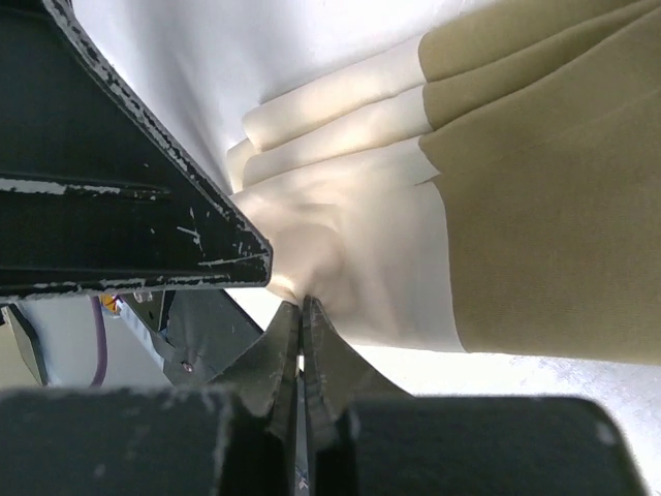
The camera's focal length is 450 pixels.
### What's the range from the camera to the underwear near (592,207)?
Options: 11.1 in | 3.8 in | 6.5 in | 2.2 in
3.8 in

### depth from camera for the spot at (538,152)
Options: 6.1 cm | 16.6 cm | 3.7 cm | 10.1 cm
10.1 cm

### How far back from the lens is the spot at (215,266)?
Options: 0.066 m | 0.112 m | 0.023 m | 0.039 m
0.112 m

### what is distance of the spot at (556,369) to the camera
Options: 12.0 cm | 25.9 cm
12.0 cm

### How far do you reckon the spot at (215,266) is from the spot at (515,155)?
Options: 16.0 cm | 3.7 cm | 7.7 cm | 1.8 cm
7.7 cm

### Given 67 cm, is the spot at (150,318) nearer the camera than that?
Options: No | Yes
Yes

